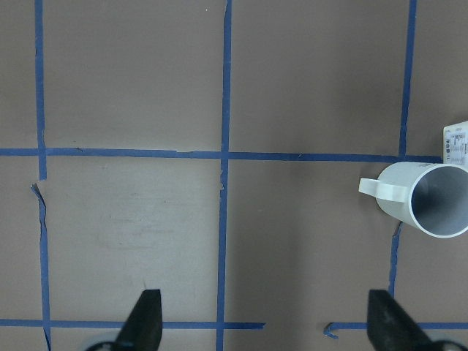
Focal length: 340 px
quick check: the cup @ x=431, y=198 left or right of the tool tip right
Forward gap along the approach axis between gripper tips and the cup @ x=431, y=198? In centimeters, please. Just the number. 28.5
